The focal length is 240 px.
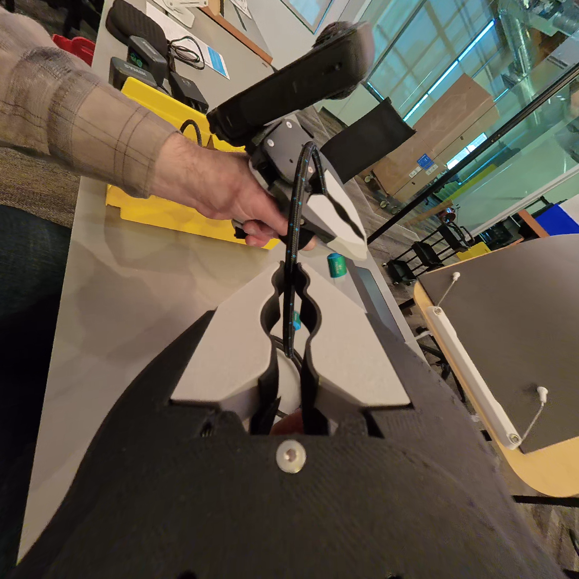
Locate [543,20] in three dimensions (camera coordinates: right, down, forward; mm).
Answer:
(3502, -3701, 3348)

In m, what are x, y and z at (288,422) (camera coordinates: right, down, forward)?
(-0.002, 0.171, 0.312)

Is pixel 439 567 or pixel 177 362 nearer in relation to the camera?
pixel 439 567

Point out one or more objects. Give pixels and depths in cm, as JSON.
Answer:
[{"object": "yellow tray", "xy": [162, 213], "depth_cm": 35.7}, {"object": "grey table", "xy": [141, 282], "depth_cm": 32.3}]

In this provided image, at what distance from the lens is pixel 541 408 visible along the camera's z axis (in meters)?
0.337

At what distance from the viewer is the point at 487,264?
0.441 meters

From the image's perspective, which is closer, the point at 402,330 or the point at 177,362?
the point at 177,362

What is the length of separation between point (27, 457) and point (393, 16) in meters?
6.192

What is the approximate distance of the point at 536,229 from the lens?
1267 mm

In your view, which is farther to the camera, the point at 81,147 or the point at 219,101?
the point at 219,101

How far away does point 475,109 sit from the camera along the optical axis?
9.405 ft

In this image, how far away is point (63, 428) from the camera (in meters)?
0.215

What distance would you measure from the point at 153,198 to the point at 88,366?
0.216 m

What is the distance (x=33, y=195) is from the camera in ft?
3.168

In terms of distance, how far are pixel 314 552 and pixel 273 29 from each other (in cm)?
555.8

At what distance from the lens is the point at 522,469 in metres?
0.322

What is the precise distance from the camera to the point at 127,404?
0.063 metres

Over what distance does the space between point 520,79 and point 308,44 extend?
342.7 cm
